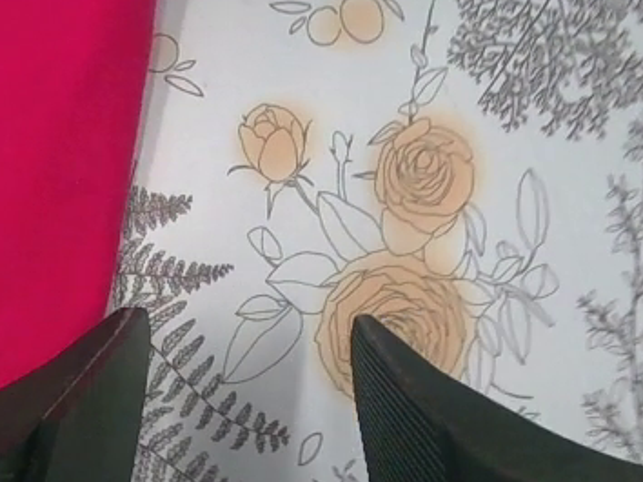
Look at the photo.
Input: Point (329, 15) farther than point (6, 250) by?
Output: 0.025 m
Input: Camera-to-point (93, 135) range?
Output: 0.158 m
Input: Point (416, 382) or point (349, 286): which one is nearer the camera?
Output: point (416, 382)
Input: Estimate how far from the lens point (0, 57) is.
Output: 0.152 m
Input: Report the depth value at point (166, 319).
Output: 0.172 m
